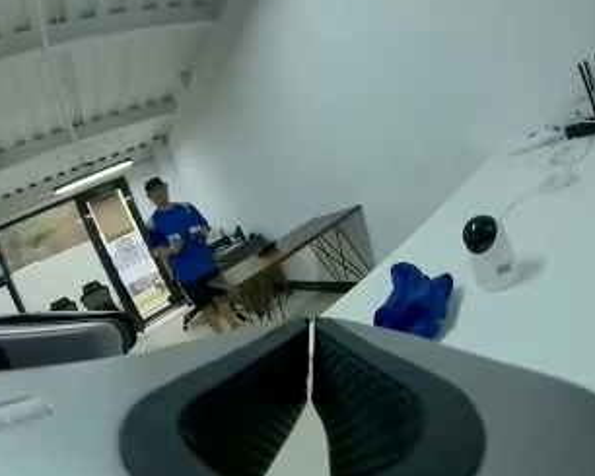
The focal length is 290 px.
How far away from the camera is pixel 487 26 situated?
2.685 feet

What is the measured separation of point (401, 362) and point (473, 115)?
135.4 centimetres

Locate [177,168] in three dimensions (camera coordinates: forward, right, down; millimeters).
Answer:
(4455, -1933, -1071)

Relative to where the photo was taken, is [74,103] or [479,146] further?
[74,103]

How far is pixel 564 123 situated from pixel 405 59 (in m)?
0.77

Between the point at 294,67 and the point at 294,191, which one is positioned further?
the point at 294,191

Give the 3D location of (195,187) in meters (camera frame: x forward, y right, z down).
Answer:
(4.193, -1.517, -0.714)

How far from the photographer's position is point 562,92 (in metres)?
0.75

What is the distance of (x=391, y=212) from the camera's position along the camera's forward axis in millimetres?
1696

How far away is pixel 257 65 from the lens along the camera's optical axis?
6.346ft

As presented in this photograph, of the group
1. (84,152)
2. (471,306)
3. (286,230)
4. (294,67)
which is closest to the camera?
(471,306)

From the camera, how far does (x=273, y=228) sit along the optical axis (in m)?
2.89

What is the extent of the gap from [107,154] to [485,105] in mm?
5031

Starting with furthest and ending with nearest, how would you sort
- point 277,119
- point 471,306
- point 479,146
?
point 277,119 → point 479,146 → point 471,306

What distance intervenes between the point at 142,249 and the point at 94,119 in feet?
7.35

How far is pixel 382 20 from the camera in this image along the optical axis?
1116 millimetres

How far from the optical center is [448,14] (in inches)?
35.32

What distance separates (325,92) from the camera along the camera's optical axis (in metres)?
1.60

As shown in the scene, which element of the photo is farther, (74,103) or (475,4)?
(74,103)

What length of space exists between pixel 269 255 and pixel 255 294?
1224 mm

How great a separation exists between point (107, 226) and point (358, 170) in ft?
14.01

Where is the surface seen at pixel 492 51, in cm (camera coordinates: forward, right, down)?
(86.0, 77.9, -71.2)

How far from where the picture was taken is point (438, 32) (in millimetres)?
970
